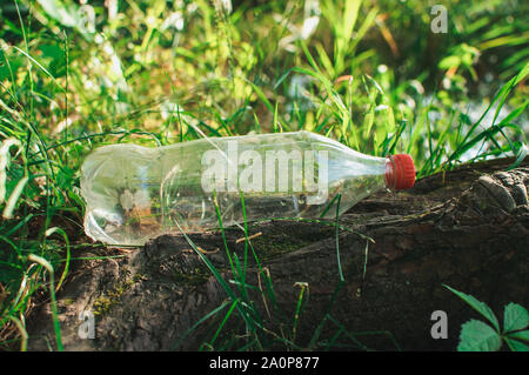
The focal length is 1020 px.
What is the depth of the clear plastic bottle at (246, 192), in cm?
96.0
